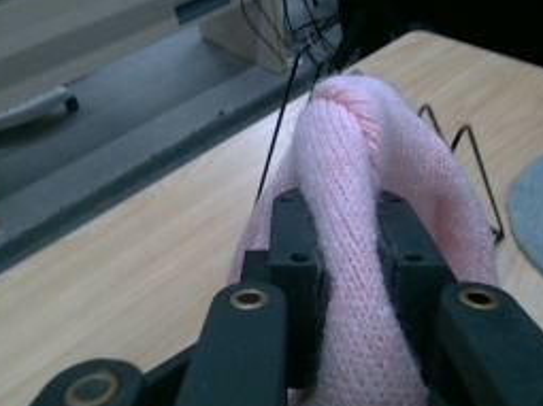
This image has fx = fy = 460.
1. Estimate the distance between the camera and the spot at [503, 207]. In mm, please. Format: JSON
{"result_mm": 443}
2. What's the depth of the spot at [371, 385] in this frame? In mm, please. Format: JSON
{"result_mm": 77}
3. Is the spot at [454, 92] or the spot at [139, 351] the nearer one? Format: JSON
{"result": "spot at [139, 351]"}
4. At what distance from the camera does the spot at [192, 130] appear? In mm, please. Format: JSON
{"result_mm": 1632}
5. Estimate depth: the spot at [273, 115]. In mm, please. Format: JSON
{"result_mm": 614}
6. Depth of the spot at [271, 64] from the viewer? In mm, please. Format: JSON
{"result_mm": 1849}
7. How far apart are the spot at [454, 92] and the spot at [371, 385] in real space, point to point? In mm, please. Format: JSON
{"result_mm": 588}
